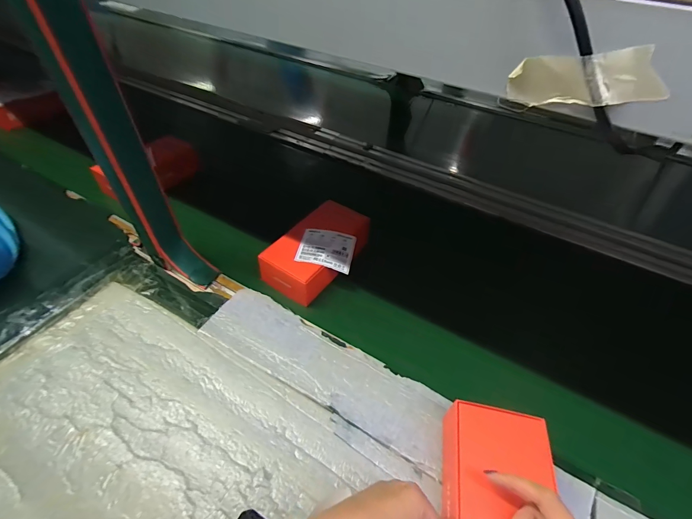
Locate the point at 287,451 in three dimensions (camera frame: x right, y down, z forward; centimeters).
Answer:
(-6.3, 20.7, 36.7)

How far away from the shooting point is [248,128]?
34.90 inches

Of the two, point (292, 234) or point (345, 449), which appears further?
point (292, 234)

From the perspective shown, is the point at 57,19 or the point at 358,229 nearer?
the point at 57,19

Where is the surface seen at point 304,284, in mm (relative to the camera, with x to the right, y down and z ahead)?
(-57, 34, 473)

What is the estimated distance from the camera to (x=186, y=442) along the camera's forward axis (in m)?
0.36

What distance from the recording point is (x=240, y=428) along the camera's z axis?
37.7 centimetres

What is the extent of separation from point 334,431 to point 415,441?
9.2 cm

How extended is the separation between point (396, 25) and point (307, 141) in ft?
1.03

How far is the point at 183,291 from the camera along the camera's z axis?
1.636 ft

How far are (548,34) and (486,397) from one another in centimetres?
43.0

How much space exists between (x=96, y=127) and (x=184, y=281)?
0.743ft

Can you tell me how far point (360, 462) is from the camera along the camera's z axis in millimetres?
365

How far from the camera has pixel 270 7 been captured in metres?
0.49

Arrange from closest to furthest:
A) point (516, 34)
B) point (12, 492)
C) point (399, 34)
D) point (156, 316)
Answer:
point (516, 34)
point (12, 492)
point (156, 316)
point (399, 34)

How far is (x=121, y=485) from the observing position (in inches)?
13.30

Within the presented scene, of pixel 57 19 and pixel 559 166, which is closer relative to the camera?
pixel 57 19

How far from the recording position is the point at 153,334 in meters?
0.45

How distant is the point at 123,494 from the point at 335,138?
2.549 feet

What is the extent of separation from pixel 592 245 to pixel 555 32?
1.883ft

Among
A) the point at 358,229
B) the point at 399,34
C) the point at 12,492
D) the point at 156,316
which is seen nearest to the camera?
the point at 12,492

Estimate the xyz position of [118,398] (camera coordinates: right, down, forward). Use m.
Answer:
(-0.261, 0.159, 0.389)

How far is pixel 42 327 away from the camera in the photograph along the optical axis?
0.43 meters
